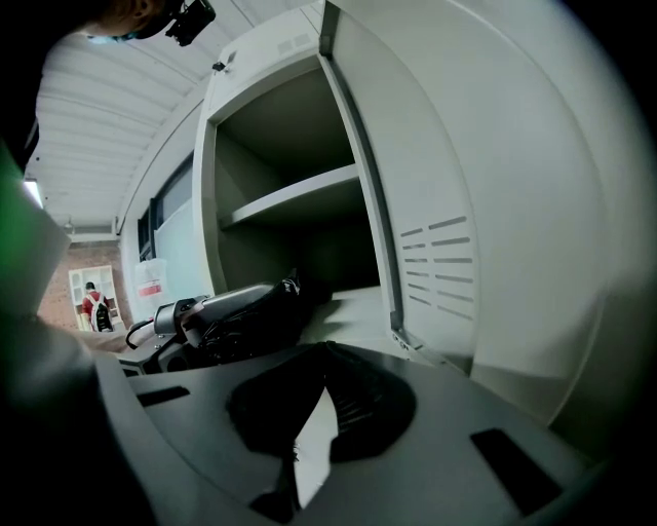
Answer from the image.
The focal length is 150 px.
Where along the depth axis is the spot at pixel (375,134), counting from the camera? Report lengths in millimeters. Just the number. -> 120
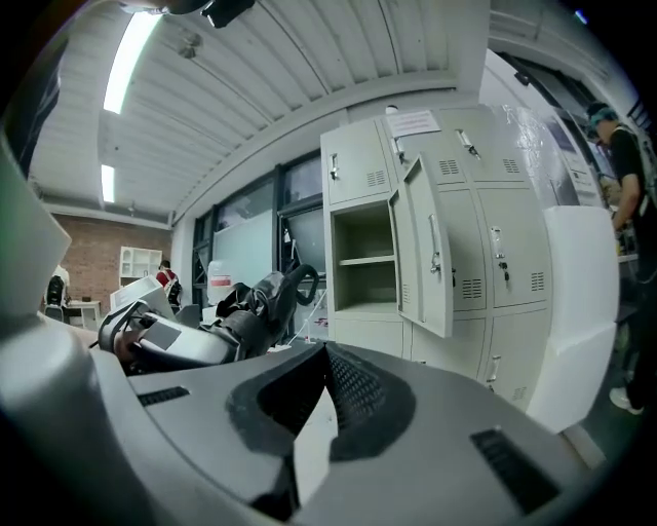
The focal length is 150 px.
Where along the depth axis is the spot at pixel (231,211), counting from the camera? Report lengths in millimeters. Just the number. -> 2328
